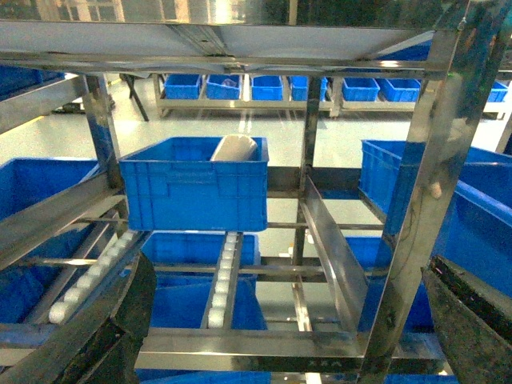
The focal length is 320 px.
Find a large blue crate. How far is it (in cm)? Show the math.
Pixel: (178, 191)
Opposite edges: (125, 183), (266, 184)
Apparent span = sqrt((266 - 125)**2 + (184 - 183)**2) = 141 px
Real span ~ 30.6 cm
Depth = focal length * real span / apparent span = 320 * 30.6 / 141 = 69.4 cm
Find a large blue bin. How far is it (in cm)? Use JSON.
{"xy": [26, 284], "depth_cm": 81.6}
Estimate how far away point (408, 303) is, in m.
0.363
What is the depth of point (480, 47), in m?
0.232
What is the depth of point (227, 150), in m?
0.966
